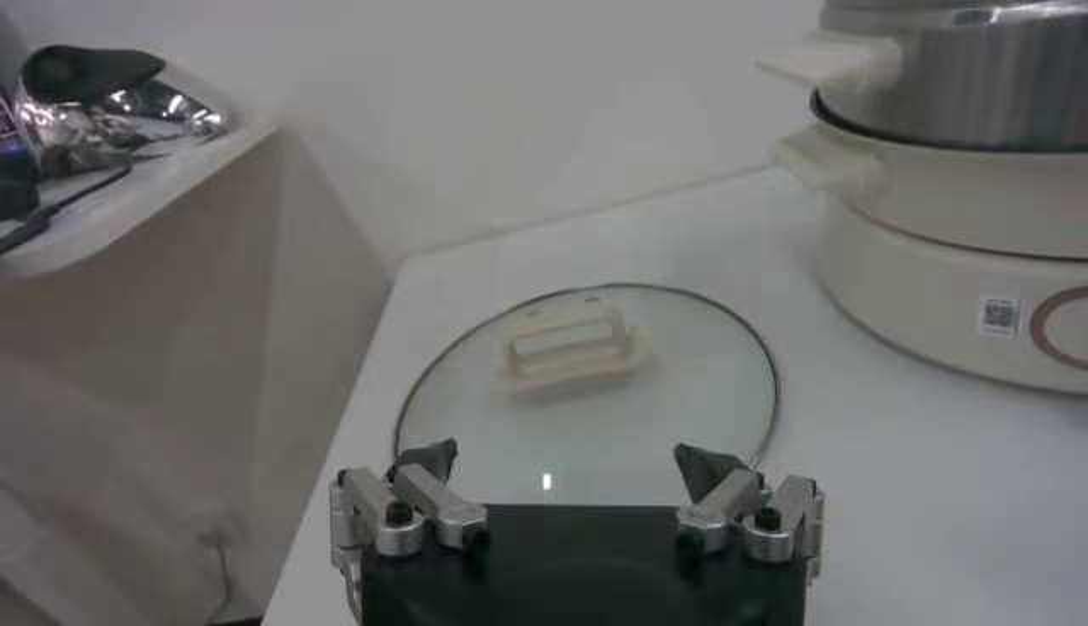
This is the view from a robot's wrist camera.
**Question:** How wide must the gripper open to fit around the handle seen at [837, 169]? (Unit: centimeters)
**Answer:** 3.5 cm.

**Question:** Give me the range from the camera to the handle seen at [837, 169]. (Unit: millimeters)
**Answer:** 325 mm.

